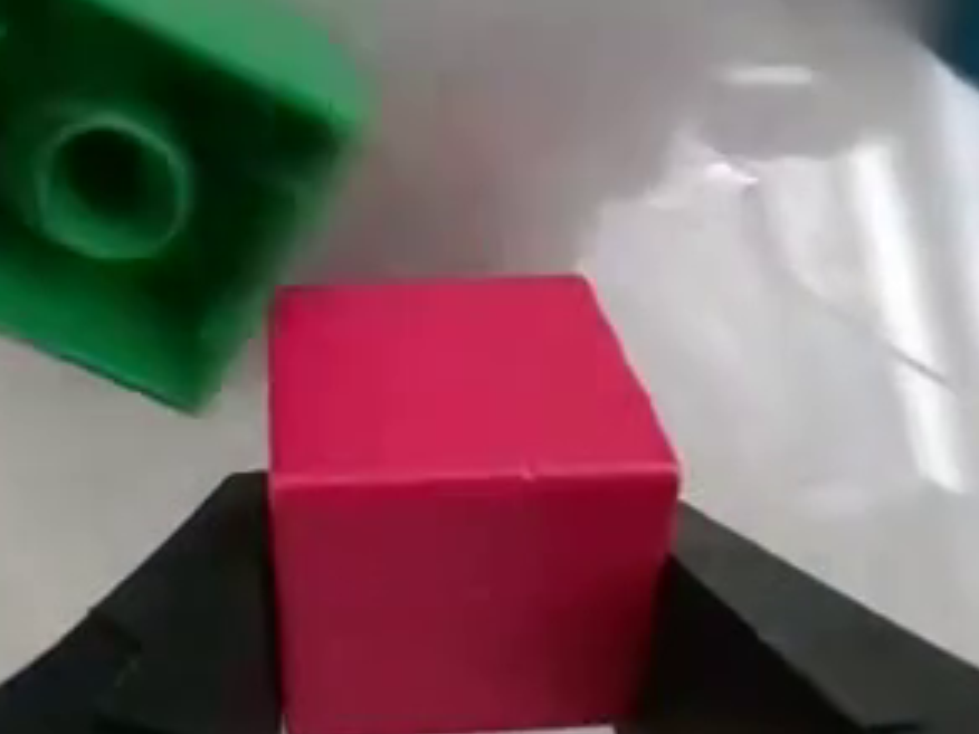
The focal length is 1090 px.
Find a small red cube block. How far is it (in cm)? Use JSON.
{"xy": [474, 467], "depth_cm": 8.0}
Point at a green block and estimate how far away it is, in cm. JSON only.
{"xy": [145, 112], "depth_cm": 8.7}
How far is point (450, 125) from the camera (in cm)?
11.0
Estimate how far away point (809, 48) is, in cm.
10.5
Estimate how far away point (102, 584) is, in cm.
14.4
